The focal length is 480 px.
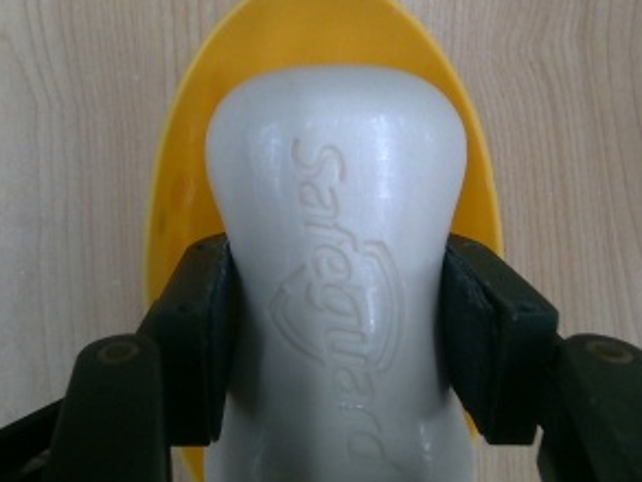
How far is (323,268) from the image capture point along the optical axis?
6.9cm

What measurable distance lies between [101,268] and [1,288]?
3.2cm

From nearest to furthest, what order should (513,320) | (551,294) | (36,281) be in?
(513,320) → (36,281) → (551,294)

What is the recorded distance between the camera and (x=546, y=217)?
6.60 inches

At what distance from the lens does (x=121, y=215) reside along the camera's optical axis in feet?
0.494

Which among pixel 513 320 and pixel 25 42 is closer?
pixel 513 320

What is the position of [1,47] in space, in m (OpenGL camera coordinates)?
(-0.104, 0.063, -0.148)

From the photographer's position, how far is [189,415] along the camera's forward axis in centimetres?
6.8

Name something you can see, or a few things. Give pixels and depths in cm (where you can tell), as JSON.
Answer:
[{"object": "white soap bar", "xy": [336, 281], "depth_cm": 6.9}, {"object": "yellow dish", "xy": [180, 215]}]

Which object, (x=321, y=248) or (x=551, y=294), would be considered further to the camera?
(x=551, y=294)

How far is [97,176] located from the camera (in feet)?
0.492

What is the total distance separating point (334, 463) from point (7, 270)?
0.130 m

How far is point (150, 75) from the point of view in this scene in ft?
0.504

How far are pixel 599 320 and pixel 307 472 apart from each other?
0.140 metres

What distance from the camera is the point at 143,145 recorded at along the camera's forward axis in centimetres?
15.2

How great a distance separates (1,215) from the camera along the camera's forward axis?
0.146 m

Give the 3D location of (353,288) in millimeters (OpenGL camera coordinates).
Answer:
(5, -7, -69)

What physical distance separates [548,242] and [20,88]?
183mm
